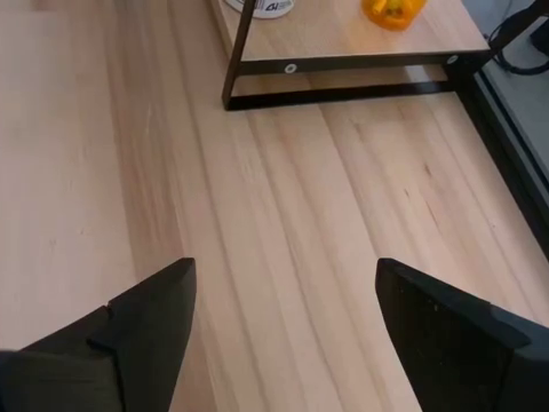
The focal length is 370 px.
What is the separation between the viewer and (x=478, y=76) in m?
0.305

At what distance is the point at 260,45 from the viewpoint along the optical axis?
0.224m

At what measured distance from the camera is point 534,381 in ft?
0.183

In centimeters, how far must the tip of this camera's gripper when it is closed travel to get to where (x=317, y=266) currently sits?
11.9

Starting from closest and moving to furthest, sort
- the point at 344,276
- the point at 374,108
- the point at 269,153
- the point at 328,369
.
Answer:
the point at 328,369 < the point at 344,276 < the point at 269,153 < the point at 374,108

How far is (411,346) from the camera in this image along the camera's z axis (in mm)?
89

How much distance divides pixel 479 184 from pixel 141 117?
0.249 metres

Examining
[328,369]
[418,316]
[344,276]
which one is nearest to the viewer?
[418,316]

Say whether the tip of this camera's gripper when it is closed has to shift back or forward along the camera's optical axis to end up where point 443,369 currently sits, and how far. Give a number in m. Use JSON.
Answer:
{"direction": "back", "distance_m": 0.032}

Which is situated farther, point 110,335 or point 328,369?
point 328,369

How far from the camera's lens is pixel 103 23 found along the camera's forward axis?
0.257 meters

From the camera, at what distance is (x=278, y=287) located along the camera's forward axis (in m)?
0.213

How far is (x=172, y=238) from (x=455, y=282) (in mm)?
183

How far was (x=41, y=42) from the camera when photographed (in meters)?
0.238

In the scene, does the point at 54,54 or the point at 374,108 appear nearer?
the point at 54,54

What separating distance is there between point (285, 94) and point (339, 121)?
44mm

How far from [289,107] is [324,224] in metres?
0.091

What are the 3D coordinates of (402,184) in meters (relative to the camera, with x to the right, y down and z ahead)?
(0.090, -0.015, 0.267)

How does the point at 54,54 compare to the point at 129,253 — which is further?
the point at 54,54

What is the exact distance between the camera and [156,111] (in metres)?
0.239

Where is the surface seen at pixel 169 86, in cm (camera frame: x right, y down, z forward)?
(-7.1, -8.1, 25.0)

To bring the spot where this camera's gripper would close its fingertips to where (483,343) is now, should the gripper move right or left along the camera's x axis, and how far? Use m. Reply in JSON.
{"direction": "right", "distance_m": 0.031}

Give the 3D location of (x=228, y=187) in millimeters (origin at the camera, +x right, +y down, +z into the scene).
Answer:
(-29, -12, 231)

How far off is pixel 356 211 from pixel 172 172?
4.77 inches

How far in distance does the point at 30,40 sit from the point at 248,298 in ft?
0.720

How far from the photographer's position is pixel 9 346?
167 mm

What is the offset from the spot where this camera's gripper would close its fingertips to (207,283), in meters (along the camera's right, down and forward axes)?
(-0.042, 0.023, 0.094)
